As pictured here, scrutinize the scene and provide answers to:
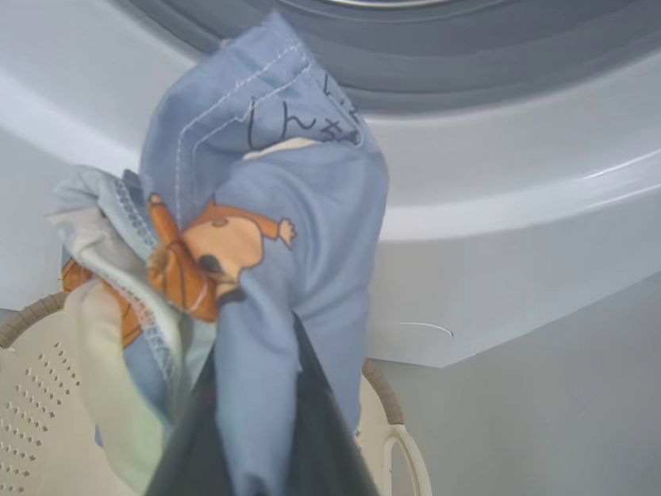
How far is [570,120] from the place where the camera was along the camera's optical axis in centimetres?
20.9

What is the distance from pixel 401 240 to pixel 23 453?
334 millimetres

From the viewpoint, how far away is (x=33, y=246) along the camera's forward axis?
232mm

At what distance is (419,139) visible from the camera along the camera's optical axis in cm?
21.2

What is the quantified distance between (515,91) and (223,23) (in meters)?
0.134

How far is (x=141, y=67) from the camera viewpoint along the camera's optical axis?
0.510 ft

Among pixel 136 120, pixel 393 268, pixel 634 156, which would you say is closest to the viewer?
pixel 136 120

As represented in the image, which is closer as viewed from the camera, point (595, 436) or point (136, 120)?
point (136, 120)

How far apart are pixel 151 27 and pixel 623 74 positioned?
0.207m

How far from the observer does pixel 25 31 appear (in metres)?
0.135

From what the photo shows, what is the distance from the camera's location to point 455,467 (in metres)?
0.450

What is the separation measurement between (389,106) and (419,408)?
38.5 centimetres

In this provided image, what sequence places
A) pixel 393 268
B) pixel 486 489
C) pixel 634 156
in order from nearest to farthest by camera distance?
1. pixel 634 156
2. pixel 393 268
3. pixel 486 489

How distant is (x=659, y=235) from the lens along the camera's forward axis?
10.70 inches

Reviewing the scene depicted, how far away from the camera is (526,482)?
48.0 centimetres

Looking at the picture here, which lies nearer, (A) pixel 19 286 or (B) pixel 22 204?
(B) pixel 22 204

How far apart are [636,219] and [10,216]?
0.376 m

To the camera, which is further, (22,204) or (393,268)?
(393,268)

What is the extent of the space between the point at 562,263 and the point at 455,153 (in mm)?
135

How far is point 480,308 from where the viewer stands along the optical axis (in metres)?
0.359

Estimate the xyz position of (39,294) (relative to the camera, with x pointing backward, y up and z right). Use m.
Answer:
(-0.290, -0.039, -0.242)

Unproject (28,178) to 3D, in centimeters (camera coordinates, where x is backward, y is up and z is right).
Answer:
(-18.0, 3.7, -15.7)

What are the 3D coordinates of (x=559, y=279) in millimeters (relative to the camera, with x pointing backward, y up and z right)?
(-317, -24, 172)
